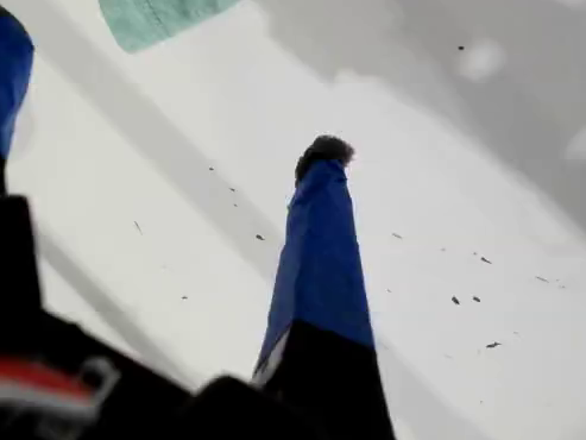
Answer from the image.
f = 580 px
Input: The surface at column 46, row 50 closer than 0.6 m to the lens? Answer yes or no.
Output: yes
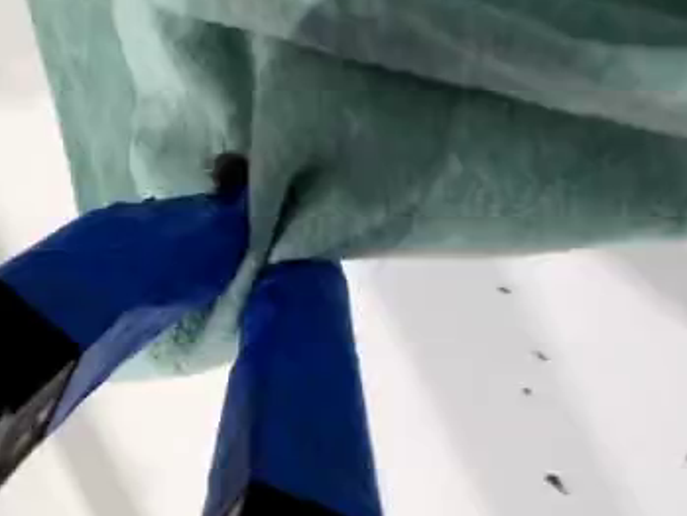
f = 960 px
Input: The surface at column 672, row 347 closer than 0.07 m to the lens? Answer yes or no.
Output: no
